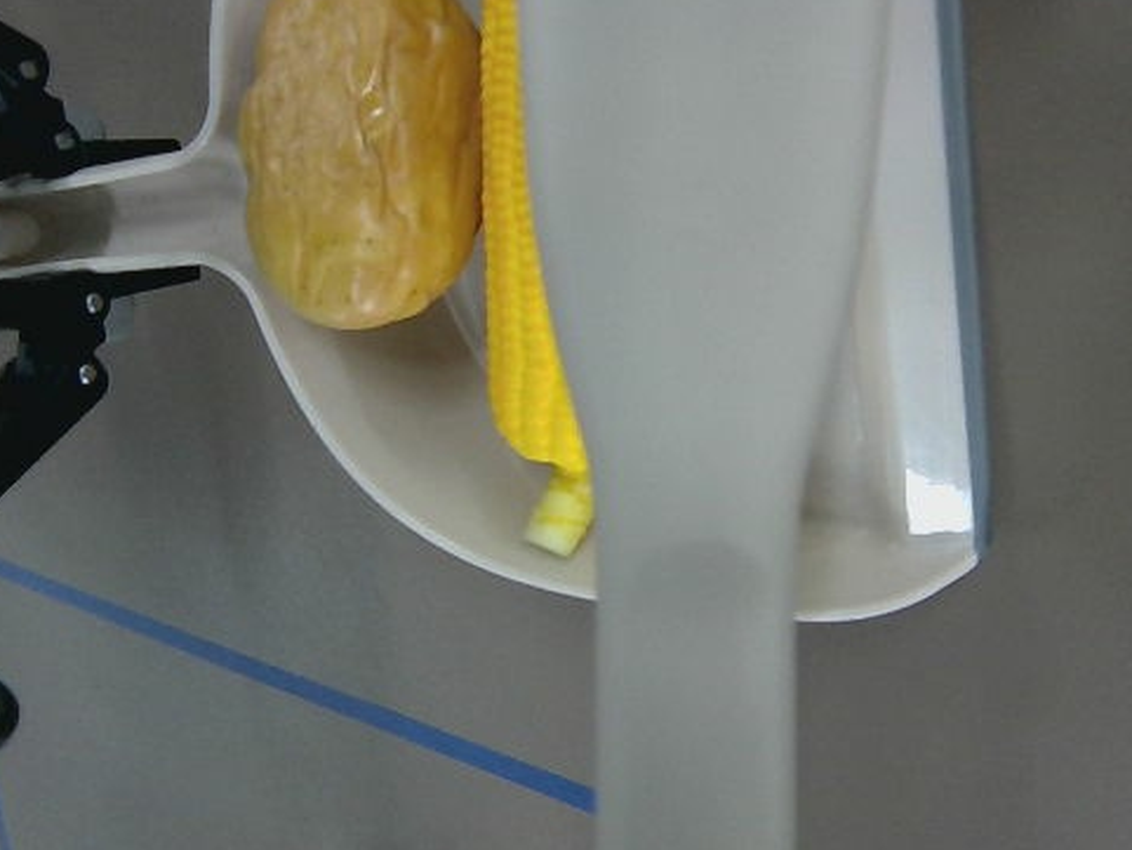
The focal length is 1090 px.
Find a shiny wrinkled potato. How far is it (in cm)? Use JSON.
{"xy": [358, 109], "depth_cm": 25.3}
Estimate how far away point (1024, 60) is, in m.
0.235
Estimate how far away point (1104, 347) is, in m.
0.244
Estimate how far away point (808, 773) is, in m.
0.316
